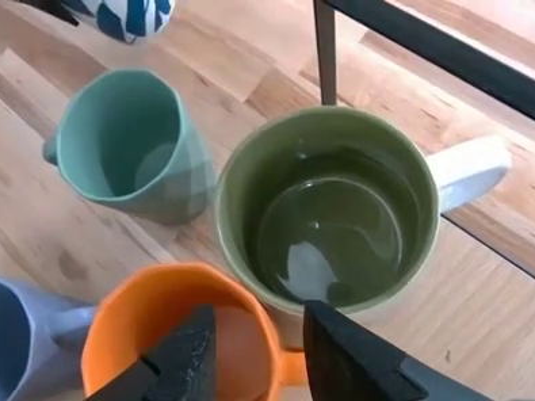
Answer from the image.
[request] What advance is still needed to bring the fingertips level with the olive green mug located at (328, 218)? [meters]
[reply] 0.173m
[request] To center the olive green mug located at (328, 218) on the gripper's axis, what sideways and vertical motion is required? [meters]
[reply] right by 0.057m, down by 0.028m
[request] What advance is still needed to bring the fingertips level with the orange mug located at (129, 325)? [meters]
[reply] 0.096m
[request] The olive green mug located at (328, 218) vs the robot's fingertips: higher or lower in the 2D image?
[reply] higher
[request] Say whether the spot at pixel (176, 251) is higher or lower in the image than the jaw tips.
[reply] higher
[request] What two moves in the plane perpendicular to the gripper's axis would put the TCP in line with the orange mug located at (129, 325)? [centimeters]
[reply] left by 5.7cm, down by 6.0cm
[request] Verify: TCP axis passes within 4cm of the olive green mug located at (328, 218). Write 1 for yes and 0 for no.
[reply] 0
